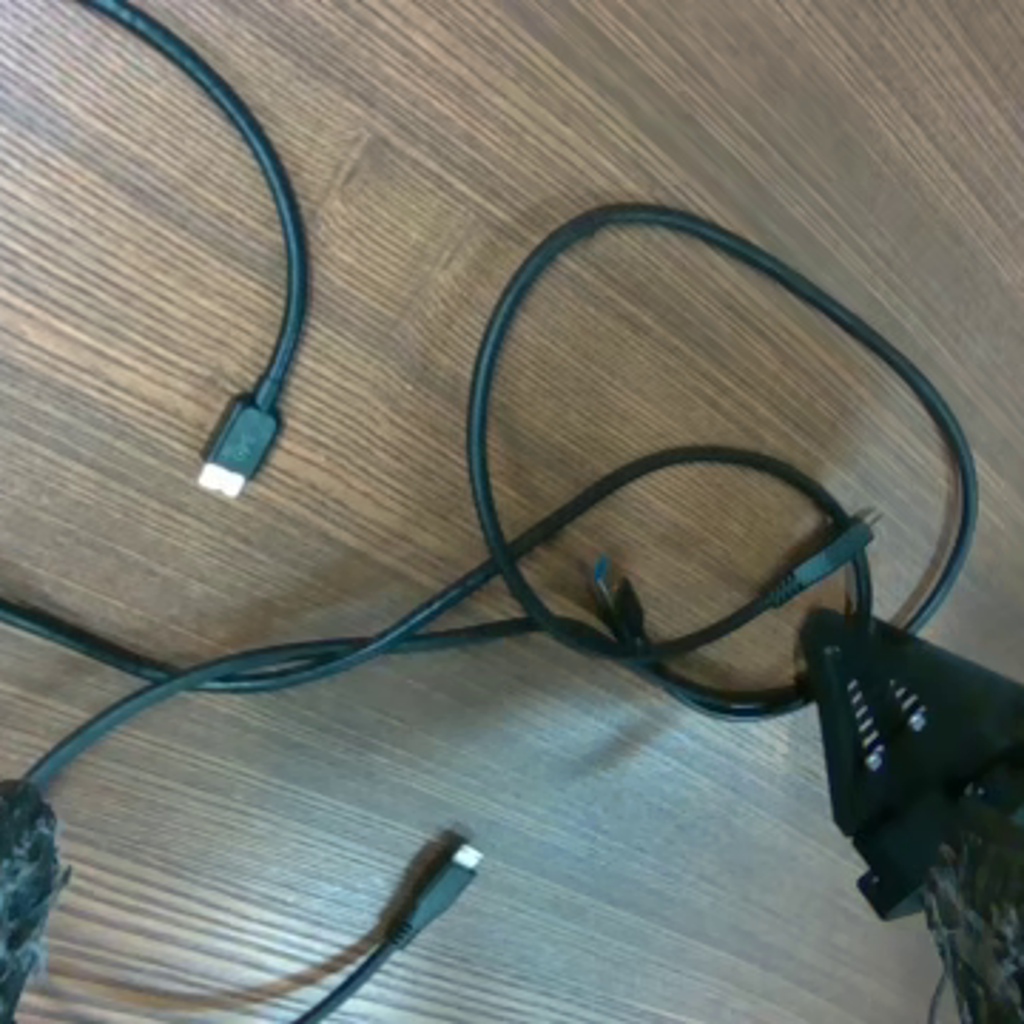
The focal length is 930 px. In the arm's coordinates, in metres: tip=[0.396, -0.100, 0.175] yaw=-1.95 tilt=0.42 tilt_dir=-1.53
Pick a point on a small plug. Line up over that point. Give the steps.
Small plug: pixel (248, 430)
Where the gripper would land: (255, 457)
Gap right in the picture: about -0.001 m
Gap up in the picture: about 0.007 m
Picture right, in the arm's axes = (cos(yaw), sin(yaw)) = (cos(-1.95), sin(-1.95)) = (-0.370, -0.929)
Picture up, in the arm's axes = (-sin(yaw), cos(yaw)) = (0.929, -0.370)
Move = gap right * picture right + gap up * picture up = -0.001 * (-0.370, -0.929) + 0.007 * (0.929, -0.370) = (0.007, -0.002) m
Goal = tip + move = (0.396, -0.100) + (0.007, -0.002) = (0.403, -0.102) m
Length of the move = sqrt(0.007^2 + (-0.002)^2) = 0.007 m
Lined up before the move (within 0.02 m)? 0.007 < 0.02, so yes
